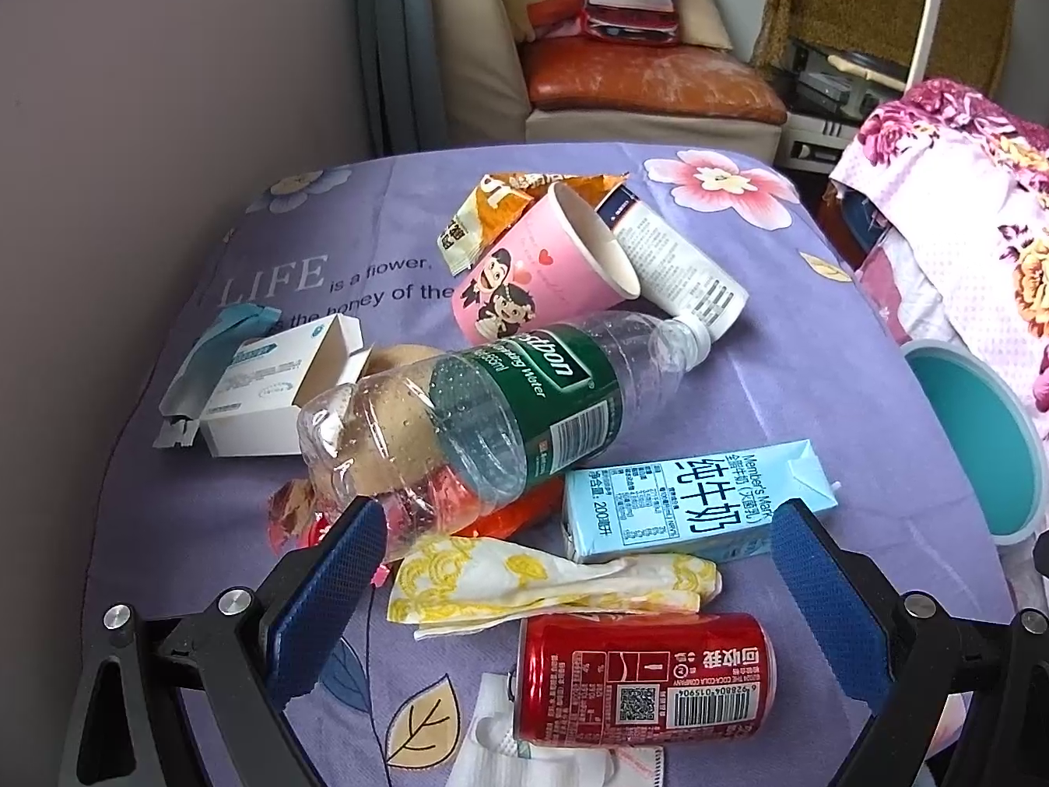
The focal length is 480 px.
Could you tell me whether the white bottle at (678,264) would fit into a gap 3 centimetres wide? No
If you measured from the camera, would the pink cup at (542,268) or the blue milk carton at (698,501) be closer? The blue milk carton
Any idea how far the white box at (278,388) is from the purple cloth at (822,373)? Approx. 33.1 centimetres
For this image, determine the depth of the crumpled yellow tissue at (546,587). Approx. 16.7 centimetres
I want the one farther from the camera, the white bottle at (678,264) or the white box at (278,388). The white bottle
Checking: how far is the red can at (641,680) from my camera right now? Approx. 14.1 centimetres
